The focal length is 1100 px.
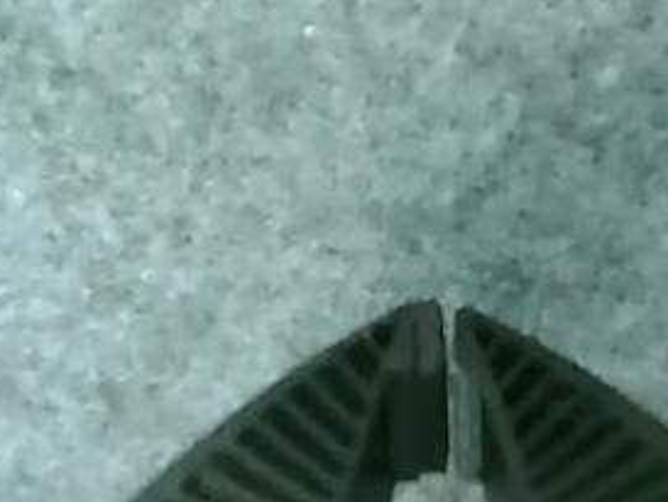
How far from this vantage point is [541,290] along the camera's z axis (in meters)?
0.124

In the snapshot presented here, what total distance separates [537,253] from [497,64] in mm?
22

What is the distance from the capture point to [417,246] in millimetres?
124

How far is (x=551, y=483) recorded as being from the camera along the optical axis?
3.86 inches

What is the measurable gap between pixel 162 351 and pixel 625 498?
5.9 centimetres

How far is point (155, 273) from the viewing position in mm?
129

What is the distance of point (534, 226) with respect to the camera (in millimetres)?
121

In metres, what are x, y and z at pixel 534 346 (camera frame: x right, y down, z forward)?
(0.021, 0.010, 0.115)

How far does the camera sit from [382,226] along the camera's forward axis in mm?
124

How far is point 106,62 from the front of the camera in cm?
12.1

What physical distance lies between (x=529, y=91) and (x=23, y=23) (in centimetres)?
5.3

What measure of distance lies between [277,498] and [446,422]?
0.026m

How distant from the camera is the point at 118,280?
130 millimetres

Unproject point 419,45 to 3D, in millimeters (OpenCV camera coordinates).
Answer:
(9, -22, 116)

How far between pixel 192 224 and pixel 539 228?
3.8 cm

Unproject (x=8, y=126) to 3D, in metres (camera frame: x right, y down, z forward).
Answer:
(-0.034, -0.014, 0.125)

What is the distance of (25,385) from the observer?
0.447 ft
